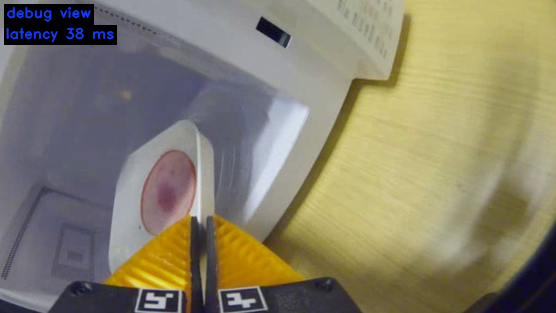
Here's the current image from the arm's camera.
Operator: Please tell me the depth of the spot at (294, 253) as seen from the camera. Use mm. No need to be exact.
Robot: 203 millimetres
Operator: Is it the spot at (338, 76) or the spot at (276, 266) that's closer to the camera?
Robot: the spot at (276, 266)
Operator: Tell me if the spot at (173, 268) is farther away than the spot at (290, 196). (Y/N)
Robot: N
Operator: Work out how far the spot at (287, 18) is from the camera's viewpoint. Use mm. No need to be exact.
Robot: 124 millimetres
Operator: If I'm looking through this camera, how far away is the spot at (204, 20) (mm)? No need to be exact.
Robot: 111 millimetres
